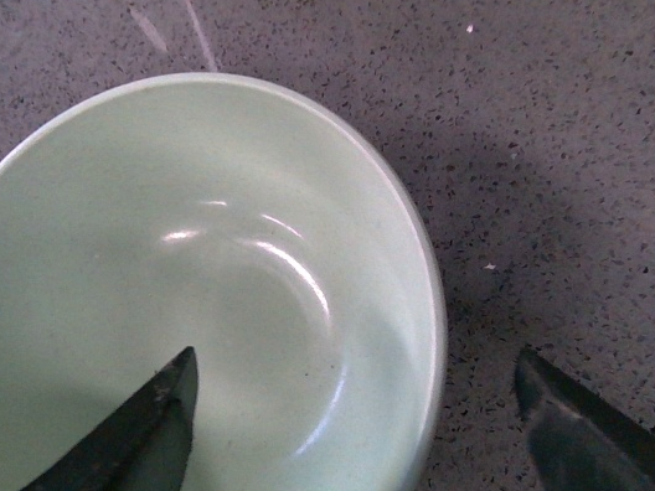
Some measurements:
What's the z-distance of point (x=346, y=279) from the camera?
6.3 inches
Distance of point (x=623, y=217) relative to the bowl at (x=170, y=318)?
6.2 inches
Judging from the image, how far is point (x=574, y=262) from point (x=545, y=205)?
0.8 inches
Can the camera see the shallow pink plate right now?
no
